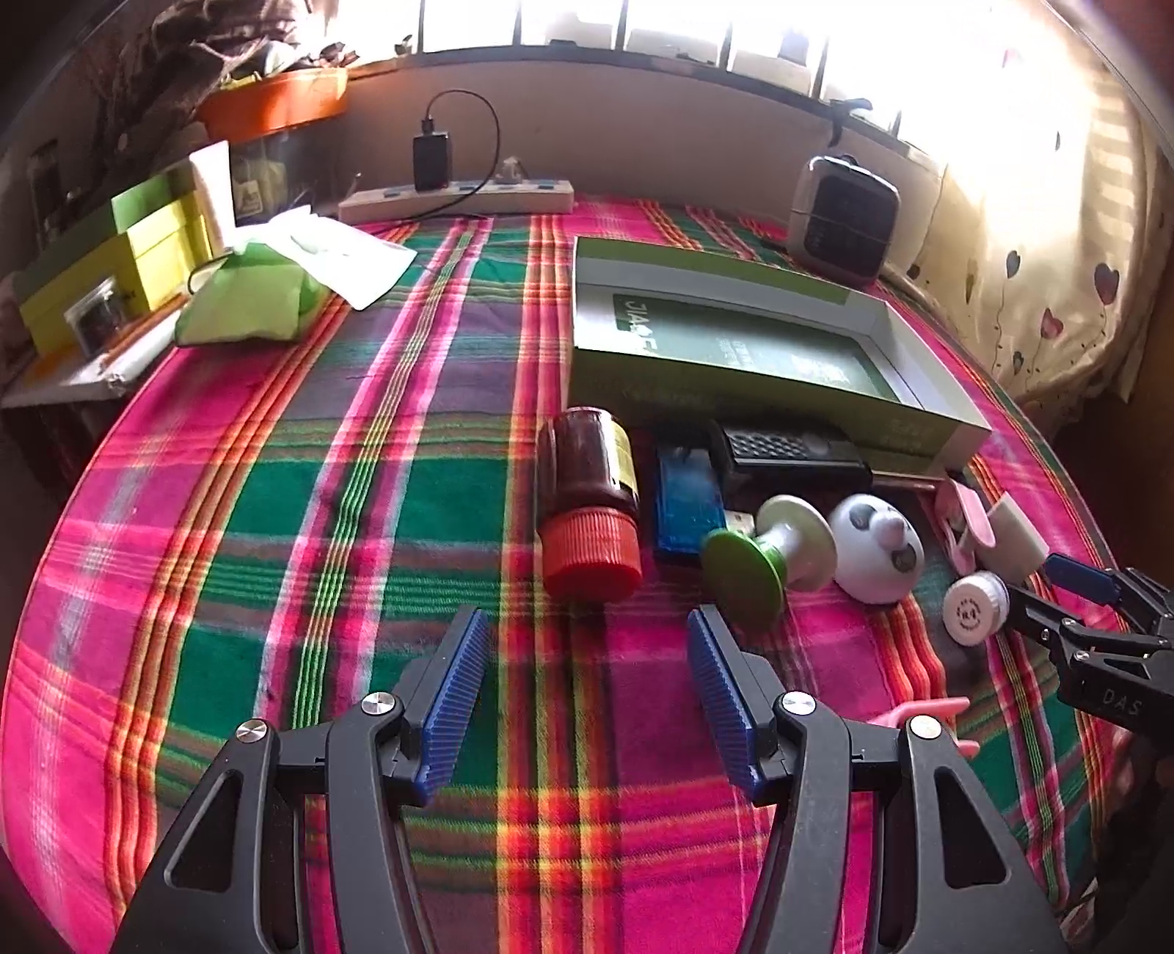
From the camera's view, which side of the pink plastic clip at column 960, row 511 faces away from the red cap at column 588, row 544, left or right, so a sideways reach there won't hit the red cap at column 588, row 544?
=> right
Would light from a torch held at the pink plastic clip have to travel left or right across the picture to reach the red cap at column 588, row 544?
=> left
